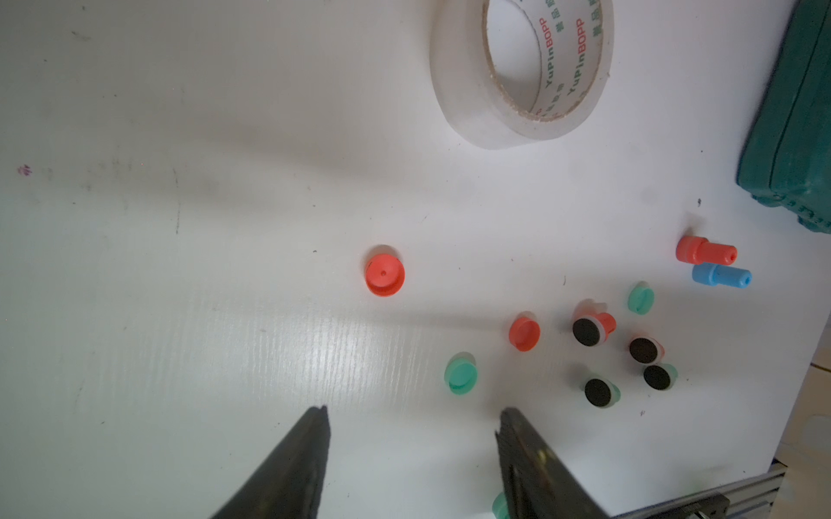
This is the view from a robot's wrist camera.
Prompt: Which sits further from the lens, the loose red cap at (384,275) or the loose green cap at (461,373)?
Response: loose green cap

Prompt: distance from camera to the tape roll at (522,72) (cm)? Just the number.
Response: 20.1

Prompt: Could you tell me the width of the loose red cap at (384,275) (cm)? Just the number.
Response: 2.7

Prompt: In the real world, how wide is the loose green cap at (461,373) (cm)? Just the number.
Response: 2.7

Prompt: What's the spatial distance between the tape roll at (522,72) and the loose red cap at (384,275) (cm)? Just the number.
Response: 16.2

